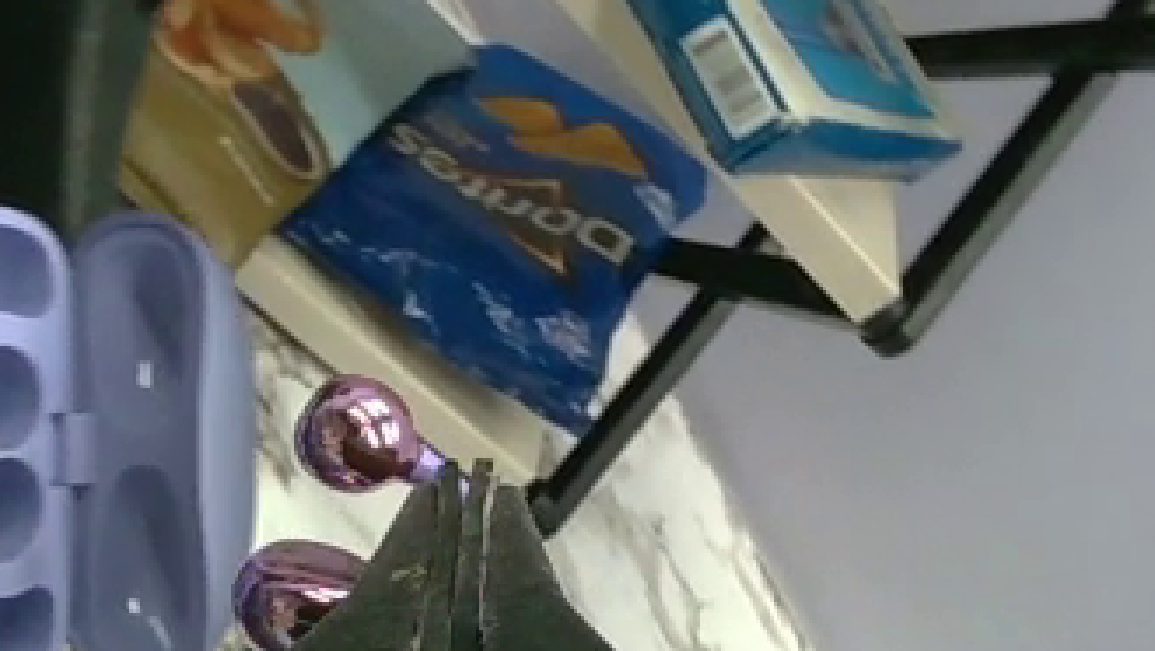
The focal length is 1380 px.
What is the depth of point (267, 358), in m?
0.606
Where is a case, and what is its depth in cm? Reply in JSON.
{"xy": [64, 442], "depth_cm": 18.3}
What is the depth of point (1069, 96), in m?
0.575
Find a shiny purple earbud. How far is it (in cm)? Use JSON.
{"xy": [358, 428], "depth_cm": 14.5}
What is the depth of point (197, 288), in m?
0.178
